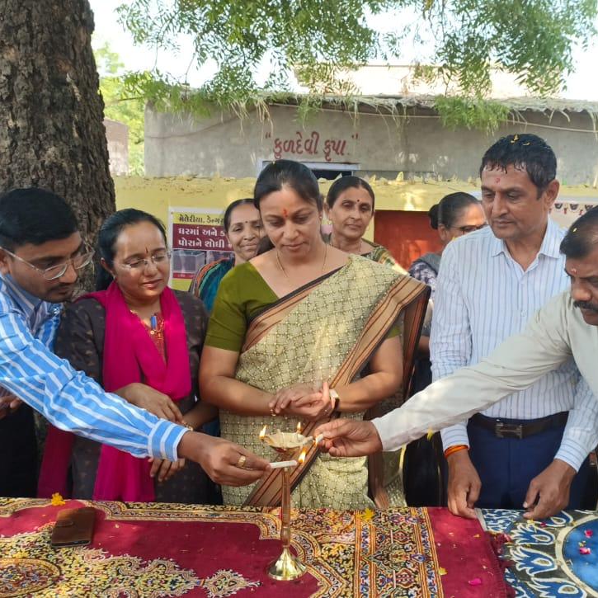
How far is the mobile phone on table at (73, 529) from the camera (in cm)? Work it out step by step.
Edge pixels: (53, 526), (96, 526)
Real size ≈ 13.4 cm
Apparent size = 96 − 53 = 43 px
Focal length ≈ 690 px
Depth = focal length × real size / apparent size = 690 × 13.4 / 43 = 215.0 cm
